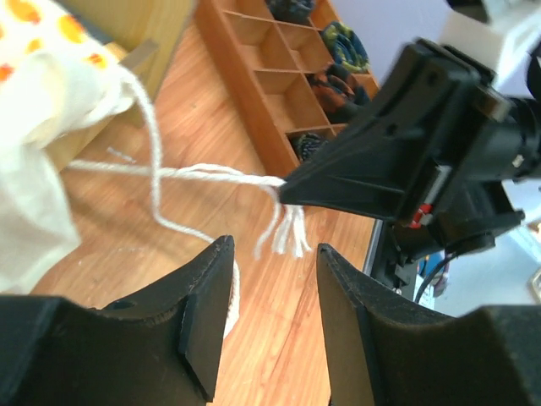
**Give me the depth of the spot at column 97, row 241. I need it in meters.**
0.262 meters

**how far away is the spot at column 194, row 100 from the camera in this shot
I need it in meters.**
0.376 meters

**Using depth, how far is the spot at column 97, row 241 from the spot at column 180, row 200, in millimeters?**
82 millimeters

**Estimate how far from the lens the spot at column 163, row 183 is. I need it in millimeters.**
314 millimeters

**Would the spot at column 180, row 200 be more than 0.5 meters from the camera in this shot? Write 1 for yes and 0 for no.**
0

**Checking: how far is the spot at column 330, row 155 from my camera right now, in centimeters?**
20.7 centimeters

